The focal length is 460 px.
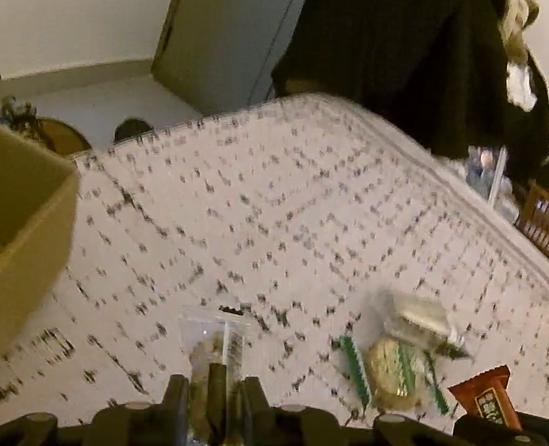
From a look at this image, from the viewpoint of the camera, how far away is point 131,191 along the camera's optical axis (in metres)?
0.352

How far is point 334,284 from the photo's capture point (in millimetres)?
365

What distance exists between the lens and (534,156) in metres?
0.725

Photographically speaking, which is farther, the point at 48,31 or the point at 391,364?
the point at 48,31

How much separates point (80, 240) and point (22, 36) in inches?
43.37

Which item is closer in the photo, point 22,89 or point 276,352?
point 276,352

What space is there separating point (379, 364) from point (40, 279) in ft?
0.741

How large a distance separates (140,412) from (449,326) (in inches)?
11.48

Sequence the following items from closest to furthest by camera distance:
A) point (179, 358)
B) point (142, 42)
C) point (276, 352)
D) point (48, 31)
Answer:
point (179, 358) → point (276, 352) → point (48, 31) → point (142, 42)

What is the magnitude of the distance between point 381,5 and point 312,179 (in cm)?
33.2

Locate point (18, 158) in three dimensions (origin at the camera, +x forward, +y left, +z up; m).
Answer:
(0.220, 0.139, 0.039)

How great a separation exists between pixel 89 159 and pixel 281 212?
174mm

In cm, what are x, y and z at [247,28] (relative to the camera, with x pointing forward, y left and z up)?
(132.4, 6.9, 60.6)

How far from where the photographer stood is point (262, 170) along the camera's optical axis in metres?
0.450

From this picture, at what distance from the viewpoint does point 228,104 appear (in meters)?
1.449

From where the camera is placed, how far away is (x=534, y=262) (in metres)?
0.549

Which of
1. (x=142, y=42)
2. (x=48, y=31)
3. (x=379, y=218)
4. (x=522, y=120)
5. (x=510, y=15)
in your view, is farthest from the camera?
(x=142, y=42)

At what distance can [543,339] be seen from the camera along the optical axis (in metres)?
0.435

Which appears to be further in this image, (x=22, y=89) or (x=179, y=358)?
(x=22, y=89)

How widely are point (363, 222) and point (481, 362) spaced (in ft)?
0.574

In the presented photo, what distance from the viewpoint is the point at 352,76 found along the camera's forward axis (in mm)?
657

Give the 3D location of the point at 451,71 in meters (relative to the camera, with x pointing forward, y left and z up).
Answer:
(0.584, -0.251, 0.217)

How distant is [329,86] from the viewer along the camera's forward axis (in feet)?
2.264
